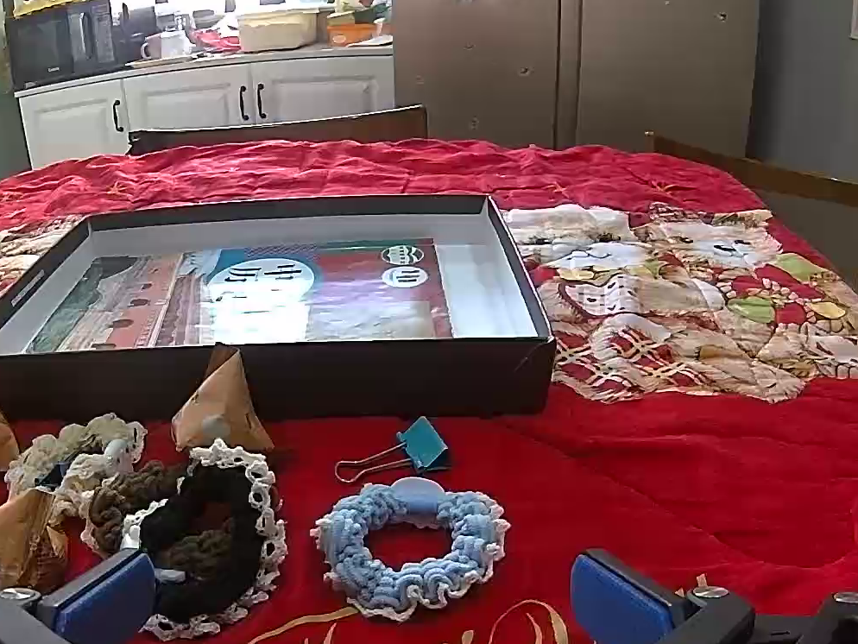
Along the image's vertical axis, the black shallow box at pixel [495, 373] is displaced from the light blue scrunchie in this direction: up.
The light blue scrunchie at pixel [380, 591] reaches the teal binder clip at pixel [423, 447] after moving, by the camera's directions, 1 inch to the right, 2 inches up and 3 inches forward.
